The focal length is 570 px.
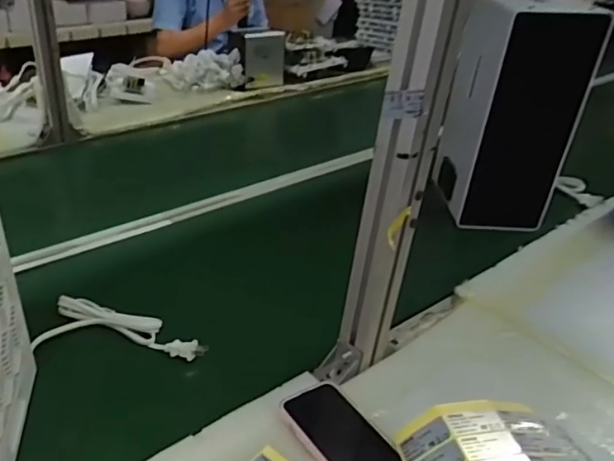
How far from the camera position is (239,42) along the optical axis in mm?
1610

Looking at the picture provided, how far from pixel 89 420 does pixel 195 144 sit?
87.5 centimetres

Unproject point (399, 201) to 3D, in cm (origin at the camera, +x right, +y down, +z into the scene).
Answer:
(8.7, -2.6, 57.1)

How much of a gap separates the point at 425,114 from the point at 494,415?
29.2cm

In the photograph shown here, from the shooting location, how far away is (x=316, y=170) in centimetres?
114.0

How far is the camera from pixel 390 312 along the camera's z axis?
649mm

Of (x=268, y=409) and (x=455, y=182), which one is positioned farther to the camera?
(x=455, y=182)

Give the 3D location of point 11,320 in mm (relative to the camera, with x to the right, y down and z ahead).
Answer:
(-300, 90, 536)

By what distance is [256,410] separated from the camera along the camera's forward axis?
58.5 cm

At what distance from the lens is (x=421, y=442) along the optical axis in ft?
1.783

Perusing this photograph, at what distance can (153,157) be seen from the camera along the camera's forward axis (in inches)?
52.41

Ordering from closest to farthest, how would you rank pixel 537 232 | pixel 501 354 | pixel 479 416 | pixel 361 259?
pixel 479 416 < pixel 361 259 < pixel 501 354 < pixel 537 232

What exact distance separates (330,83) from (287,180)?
69.4cm

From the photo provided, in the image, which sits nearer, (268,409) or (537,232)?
(268,409)

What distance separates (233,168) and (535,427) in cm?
93.4

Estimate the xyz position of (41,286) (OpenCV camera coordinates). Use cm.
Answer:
(-37.9, 7.8, 76.5)

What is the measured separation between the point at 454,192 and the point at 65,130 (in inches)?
32.02

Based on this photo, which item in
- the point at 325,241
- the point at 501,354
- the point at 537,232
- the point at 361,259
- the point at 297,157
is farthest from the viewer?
the point at 297,157

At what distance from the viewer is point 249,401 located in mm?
600

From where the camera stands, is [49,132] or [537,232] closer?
[537,232]

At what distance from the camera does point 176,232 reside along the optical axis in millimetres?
920

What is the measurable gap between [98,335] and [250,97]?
41.48 inches

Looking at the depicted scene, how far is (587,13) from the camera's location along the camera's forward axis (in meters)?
0.895
